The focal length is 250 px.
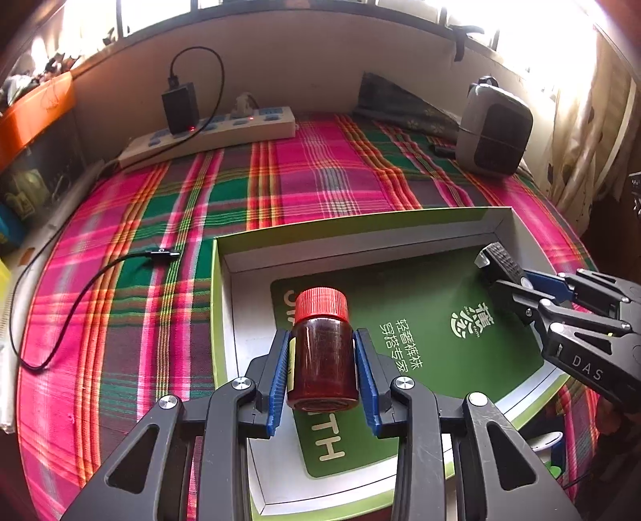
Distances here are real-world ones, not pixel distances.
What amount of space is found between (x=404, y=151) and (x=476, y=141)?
101 mm

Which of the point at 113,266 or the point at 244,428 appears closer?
the point at 244,428

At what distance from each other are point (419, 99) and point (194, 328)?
0.434m

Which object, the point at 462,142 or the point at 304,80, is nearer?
the point at 462,142

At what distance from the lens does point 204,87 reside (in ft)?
0.919

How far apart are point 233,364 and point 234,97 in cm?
39.4

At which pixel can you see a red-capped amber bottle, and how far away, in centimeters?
[322, 353], 9.6 centimeters

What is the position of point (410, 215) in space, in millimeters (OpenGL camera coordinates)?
(60, 38, -153)

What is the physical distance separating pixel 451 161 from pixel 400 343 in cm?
29.5

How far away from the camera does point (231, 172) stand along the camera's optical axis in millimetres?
233

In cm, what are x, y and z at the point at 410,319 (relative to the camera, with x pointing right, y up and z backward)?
(5.6, -2.9, -14.4)

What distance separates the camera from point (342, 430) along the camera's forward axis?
4.12 inches

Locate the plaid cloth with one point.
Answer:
(320, 180)

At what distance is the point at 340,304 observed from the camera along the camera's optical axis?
116mm

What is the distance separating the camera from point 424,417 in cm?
5.9

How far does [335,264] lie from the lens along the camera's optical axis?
163mm

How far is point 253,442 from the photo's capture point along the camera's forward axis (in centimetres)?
9.8

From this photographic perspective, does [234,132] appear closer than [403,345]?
No

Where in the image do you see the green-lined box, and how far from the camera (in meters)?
(224, 304), 0.127 meters

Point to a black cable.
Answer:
(75, 305)

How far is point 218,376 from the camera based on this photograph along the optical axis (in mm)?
88
